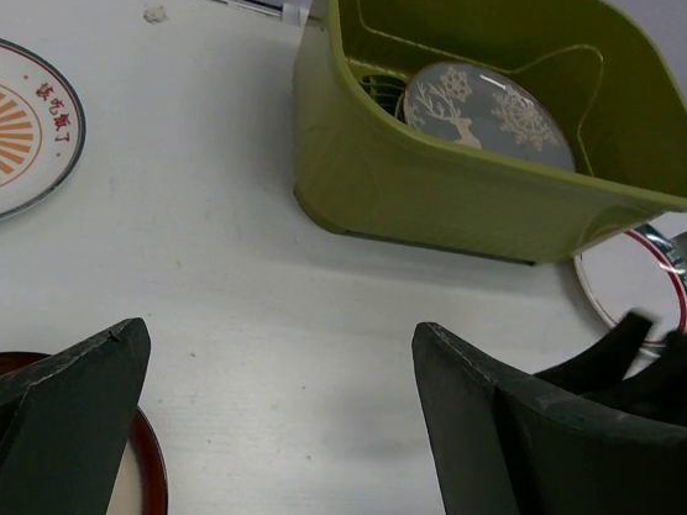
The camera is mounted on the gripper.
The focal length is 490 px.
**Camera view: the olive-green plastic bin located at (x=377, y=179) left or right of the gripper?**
right

